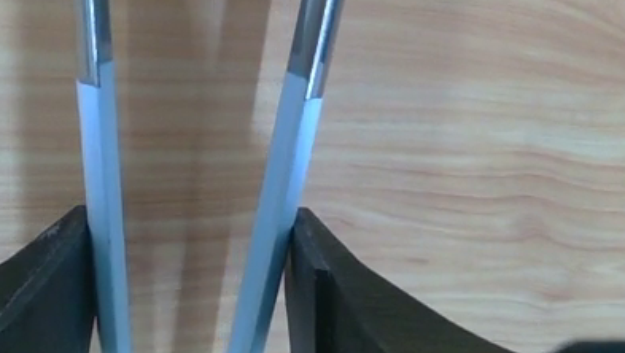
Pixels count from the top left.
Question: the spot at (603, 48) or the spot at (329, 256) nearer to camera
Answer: spot at (329, 256)

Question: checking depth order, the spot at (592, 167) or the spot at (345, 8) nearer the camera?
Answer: spot at (345, 8)

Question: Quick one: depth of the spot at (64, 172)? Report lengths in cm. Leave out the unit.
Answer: 14.3

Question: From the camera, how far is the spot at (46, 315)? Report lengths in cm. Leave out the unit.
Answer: 9.9

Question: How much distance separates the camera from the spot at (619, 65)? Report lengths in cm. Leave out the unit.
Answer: 18.3

